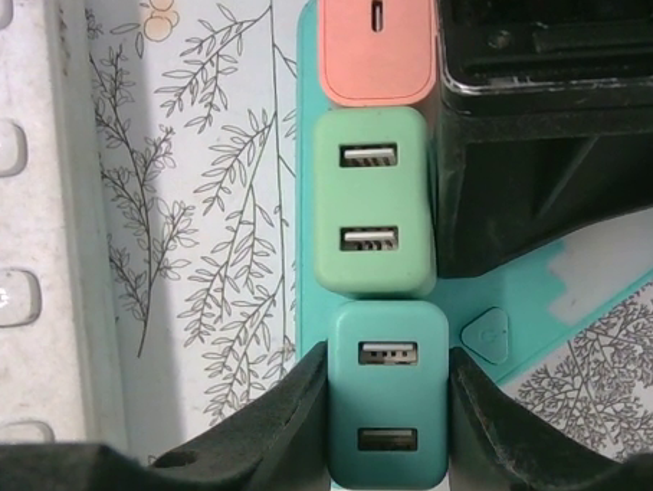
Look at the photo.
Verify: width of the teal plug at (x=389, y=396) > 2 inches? no
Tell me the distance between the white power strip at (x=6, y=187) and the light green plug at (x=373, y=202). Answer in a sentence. Measured point to point, the white power strip at (x=6, y=187) and the light green plug at (x=373, y=202) are 4.3 inches apart.
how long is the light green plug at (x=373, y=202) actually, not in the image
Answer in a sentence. The actual length of the light green plug at (x=373, y=202) is close to 1.6 inches.
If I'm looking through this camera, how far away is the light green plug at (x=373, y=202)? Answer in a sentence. In this image, the depth of the light green plug at (x=373, y=202) is roughly 4.7 inches.
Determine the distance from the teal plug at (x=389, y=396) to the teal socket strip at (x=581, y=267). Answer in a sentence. The distance separating the teal plug at (x=389, y=396) and the teal socket strip at (x=581, y=267) is roughly 4.7 inches.
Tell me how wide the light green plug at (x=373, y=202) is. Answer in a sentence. The light green plug at (x=373, y=202) is approximately 1.0 inches in width.
